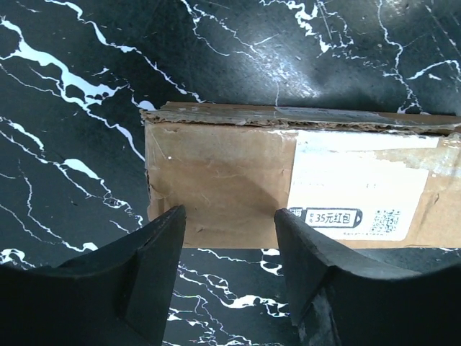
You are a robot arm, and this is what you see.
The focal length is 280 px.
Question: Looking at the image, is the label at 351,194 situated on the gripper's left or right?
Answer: The side of the gripper that the label at 351,194 is on is the right.

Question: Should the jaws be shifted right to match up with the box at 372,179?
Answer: yes

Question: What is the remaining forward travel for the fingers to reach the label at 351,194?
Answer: Looking down the gripper's axis, the fingertips are behind the label at 351,194 by 0.8 cm.

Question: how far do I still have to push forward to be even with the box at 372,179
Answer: In the pointing direction, the distance still to close between the jaws and the box at 372,179 is 1.3 cm.

